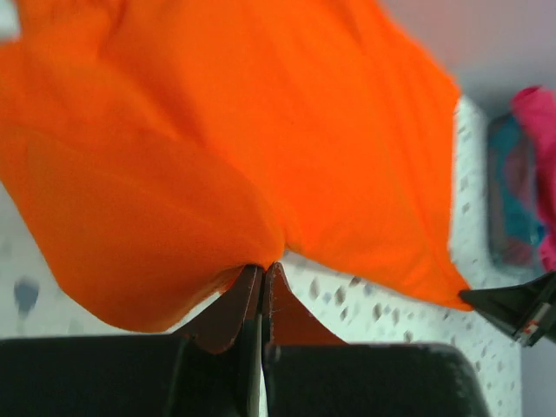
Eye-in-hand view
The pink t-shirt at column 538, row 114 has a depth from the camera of fifty-seven centimetres.
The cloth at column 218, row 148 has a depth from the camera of twenty-eight centimetres.
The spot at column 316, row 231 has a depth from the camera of thirty-five centimetres.
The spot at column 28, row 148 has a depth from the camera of twenty centimetres.
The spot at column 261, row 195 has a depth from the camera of twenty-nine centimetres.
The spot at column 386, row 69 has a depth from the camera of forty-four centimetres.
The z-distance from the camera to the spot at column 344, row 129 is thirty-nine centimetres.
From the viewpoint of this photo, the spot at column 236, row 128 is thirty centimetres away.
